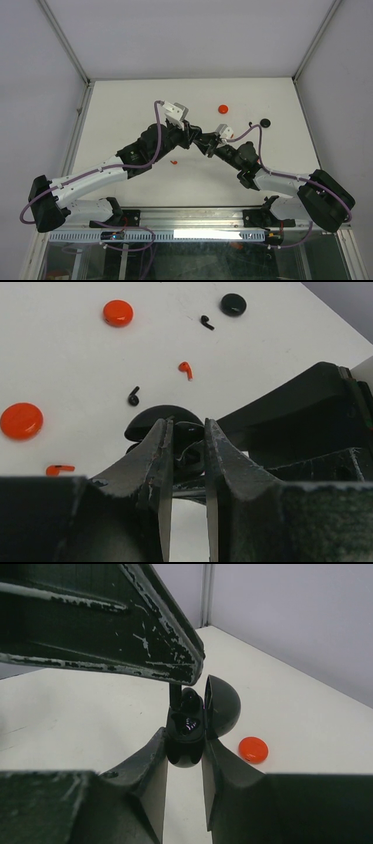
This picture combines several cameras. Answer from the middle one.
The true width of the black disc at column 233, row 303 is 4.8 centimetres.
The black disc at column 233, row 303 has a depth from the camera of 56.2 centimetres.
